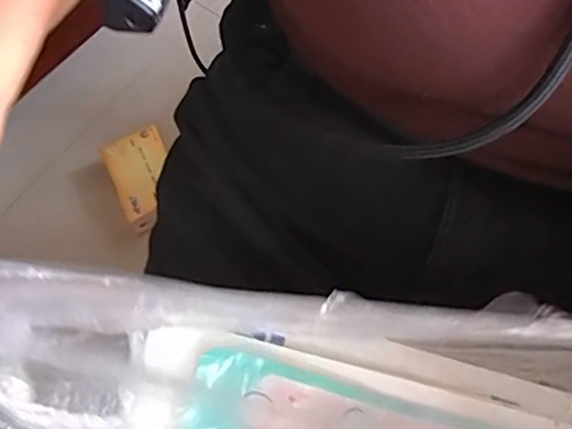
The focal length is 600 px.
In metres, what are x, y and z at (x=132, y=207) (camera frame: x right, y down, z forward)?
(-0.227, -0.014, 0.876)

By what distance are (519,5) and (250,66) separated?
0.19 m

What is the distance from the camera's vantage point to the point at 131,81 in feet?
3.28

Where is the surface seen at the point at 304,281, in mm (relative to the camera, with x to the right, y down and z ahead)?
(9, 35, 341)

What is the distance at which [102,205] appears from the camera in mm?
926

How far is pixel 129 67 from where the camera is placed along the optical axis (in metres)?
0.99

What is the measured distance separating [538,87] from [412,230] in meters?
0.12

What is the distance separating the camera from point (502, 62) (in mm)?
208

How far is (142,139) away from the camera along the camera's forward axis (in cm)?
90.5

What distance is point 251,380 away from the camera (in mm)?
296

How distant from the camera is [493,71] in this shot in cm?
21.2

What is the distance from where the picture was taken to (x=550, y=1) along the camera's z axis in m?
0.19

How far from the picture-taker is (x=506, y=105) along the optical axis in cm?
22.2

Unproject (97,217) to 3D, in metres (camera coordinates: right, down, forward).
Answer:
(-0.290, 0.001, 0.916)
